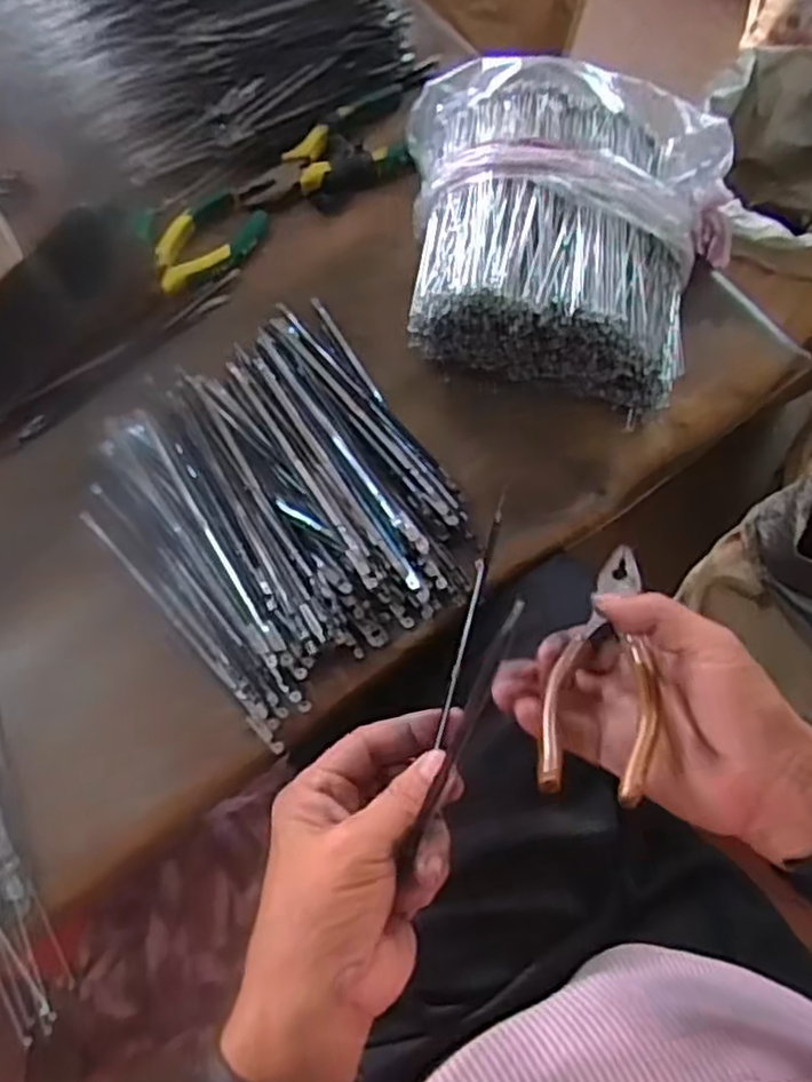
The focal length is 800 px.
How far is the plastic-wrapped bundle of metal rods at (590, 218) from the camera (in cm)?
52.7
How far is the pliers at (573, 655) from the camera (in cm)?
37.9
